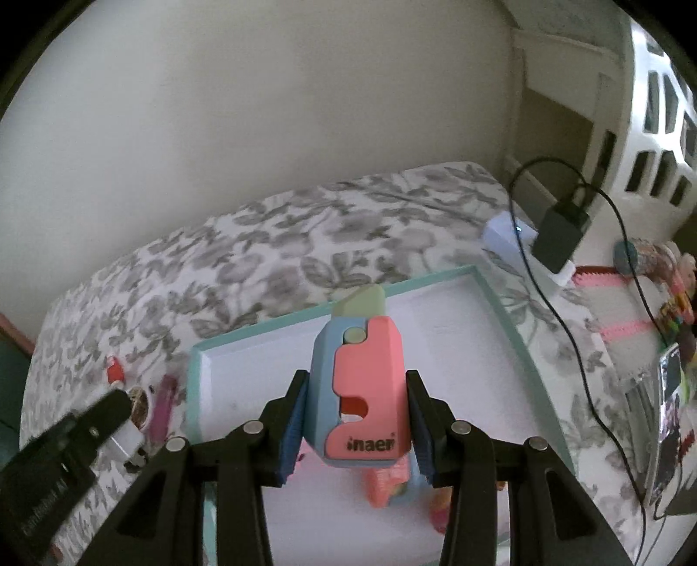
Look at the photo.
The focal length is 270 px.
<question>How far does the pale blue box at (507, 237) lie from the point of view of this shot, in mm? Digits only.</question>
<answer>258</answer>
<question>From the camera's point of view, is the point at (193, 226) or the point at (564, 232) farther away?</question>
<answer>point at (193, 226)</answer>
<question>The pale blue box at (507, 237) is how far from the point at (193, 226), in mm? Digits only.</question>
<answer>498</answer>
<question>Camera distance of the point at (481, 126), in mm? Digits only.</question>
<answer>374</answer>
<question>If I'm looking through this camera, how far away is the point at (212, 196), in mm? Digits only.</question>
<answer>423</answer>
<question>What is the depth value of the point at (221, 450), in mm? Digits only.</question>
<answer>62</answer>
<question>Need depth of the point at (484, 435) from the camera. I need it in mm. Digits only.</question>
<answer>69</answer>
<question>Please give distance of the point at (484, 435) from the point at (212, 196). I need it in mm. Digits only.</question>
<answer>528</answer>
